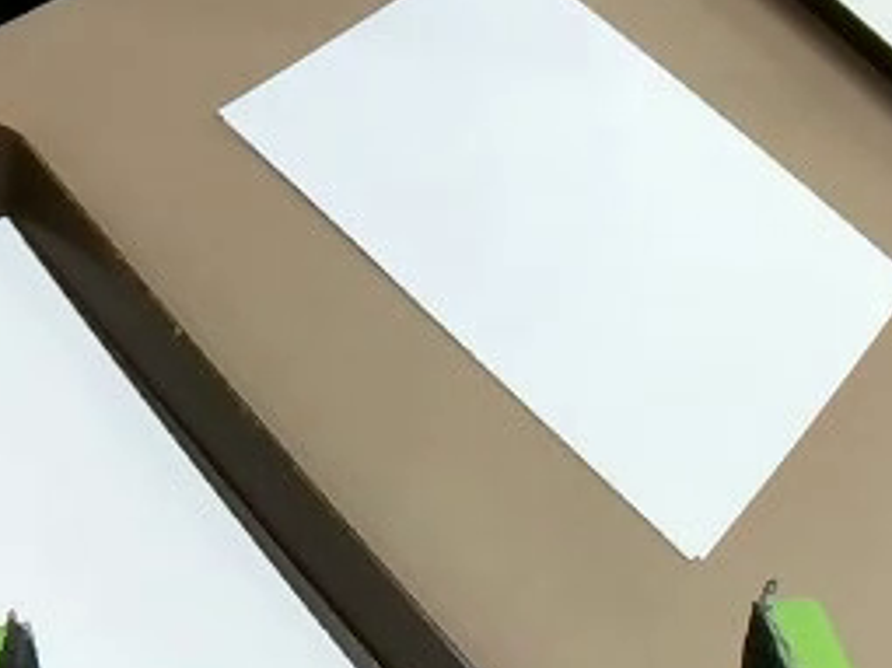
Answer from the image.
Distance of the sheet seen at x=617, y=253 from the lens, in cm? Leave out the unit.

58.9

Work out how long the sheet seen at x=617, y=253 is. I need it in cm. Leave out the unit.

29.7

